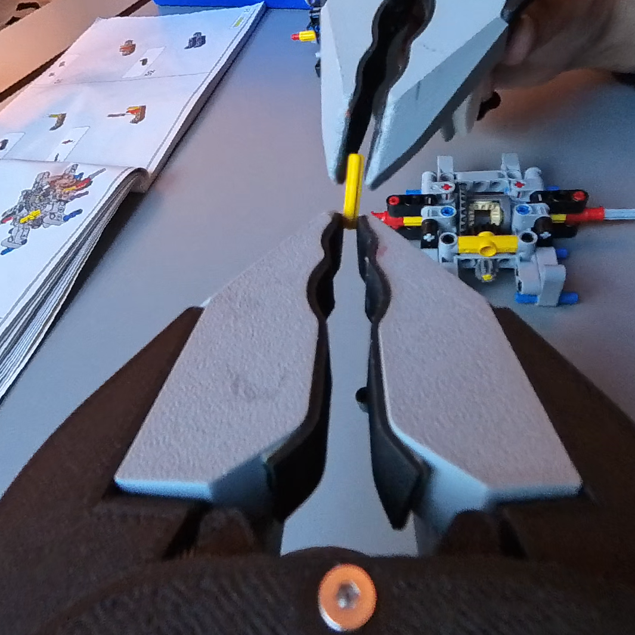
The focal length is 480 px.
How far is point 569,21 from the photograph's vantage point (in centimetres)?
20.8

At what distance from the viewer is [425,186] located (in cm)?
21.7

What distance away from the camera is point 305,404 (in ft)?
0.255

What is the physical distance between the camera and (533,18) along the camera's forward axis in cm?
19.3

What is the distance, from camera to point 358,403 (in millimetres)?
189

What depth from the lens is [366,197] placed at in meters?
0.261

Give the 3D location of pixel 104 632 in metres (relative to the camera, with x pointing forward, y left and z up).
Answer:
(0.053, 0.020, -0.030)

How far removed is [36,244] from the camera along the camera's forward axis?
0.924 feet

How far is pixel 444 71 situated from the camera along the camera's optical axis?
13.3cm

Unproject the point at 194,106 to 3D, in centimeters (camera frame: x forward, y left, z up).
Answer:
(34.9, 8.9, 15.9)

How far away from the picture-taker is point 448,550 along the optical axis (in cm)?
6.0
